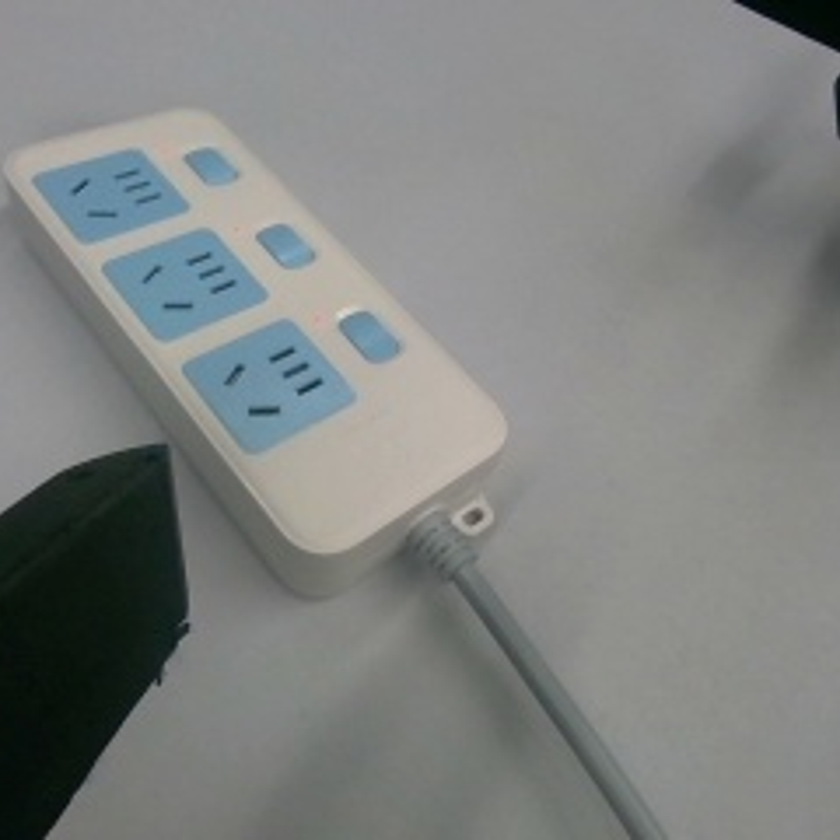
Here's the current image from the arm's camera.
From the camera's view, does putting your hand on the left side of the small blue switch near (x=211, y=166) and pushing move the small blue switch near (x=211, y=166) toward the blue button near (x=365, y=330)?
yes
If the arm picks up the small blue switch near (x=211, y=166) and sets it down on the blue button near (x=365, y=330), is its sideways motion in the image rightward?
yes
